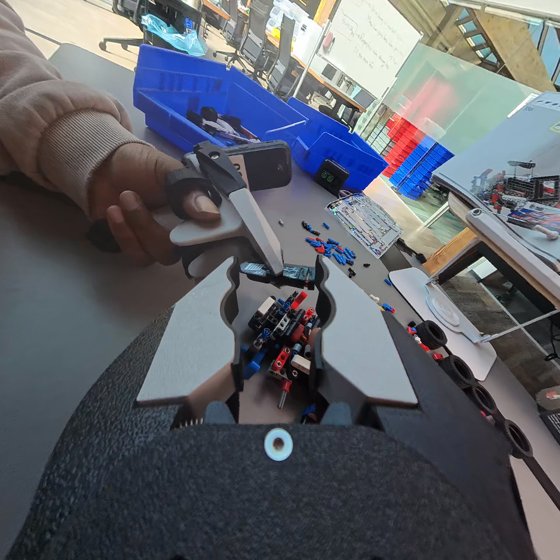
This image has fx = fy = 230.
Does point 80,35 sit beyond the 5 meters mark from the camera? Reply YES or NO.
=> NO
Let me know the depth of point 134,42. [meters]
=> 2.32 meters from the camera.
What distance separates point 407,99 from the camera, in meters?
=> Point 407,99 sits about 4.34 meters away.
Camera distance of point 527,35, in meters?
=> Point 527,35 sits about 3.19 meters away.
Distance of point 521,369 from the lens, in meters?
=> 2.13 meters.
